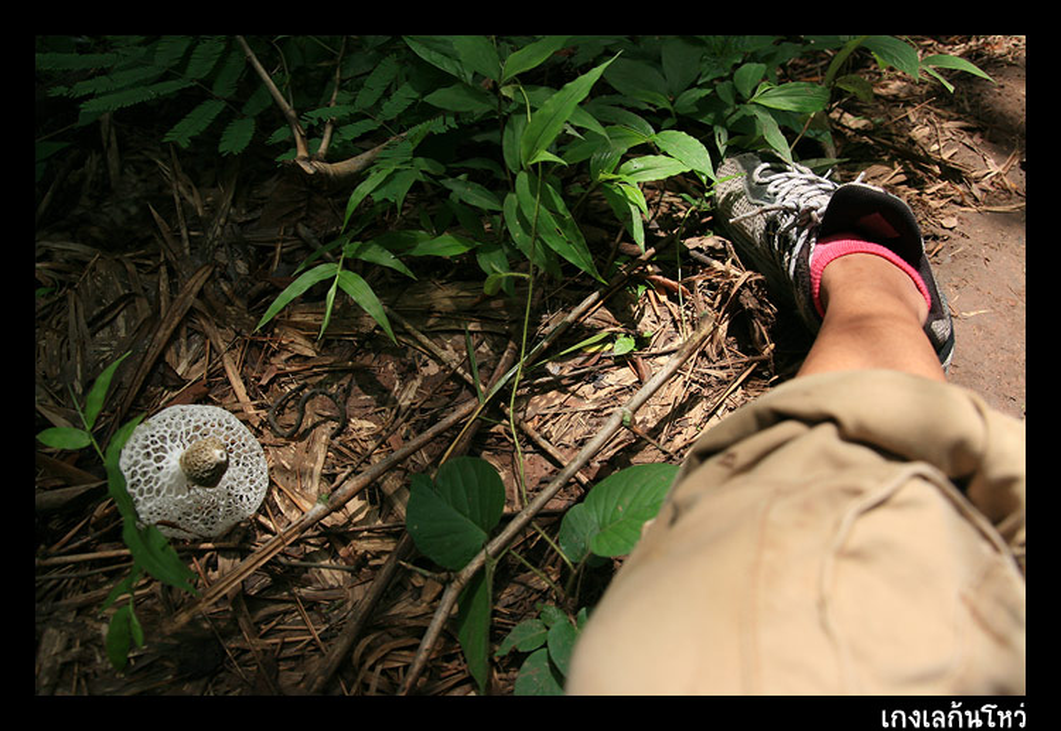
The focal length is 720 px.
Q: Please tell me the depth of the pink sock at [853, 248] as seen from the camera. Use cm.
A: Its depth is about 67.3 centimetres.
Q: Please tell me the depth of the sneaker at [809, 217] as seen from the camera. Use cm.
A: Its depth is about 69.2 centimetres.
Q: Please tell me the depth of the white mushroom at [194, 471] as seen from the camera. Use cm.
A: Its depth is about 51.6 centimetres.
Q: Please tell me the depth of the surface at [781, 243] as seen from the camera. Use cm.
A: Its depth is about 69.1 centimetres.
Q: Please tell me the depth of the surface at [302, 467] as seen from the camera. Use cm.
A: Its depth is about 58.6 centimetres.
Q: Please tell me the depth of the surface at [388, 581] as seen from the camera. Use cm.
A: Its depth is about 53.6 centimetres.
